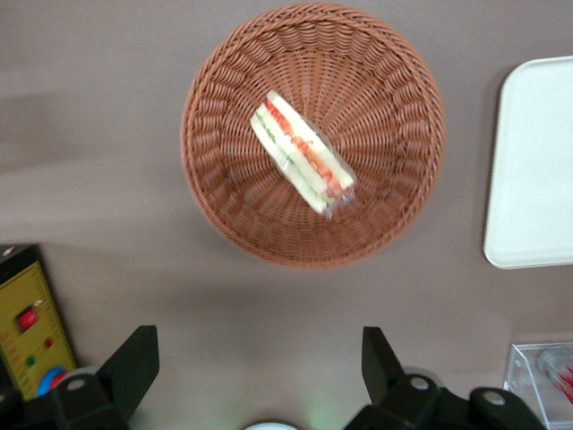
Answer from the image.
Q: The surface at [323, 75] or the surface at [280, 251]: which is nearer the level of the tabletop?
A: surface at [323, 75]
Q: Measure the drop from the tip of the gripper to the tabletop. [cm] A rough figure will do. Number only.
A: 31
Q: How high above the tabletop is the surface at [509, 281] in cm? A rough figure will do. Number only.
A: 0
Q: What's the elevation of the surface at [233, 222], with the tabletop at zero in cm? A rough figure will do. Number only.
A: 4
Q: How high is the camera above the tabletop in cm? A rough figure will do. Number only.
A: 44
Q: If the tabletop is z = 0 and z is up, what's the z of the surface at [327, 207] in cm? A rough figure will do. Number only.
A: 13
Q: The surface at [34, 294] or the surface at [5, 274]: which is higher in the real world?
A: surface at [5, 274]
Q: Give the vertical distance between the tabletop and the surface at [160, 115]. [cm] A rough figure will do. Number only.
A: 0
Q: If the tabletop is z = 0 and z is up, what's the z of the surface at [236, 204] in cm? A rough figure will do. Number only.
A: 2
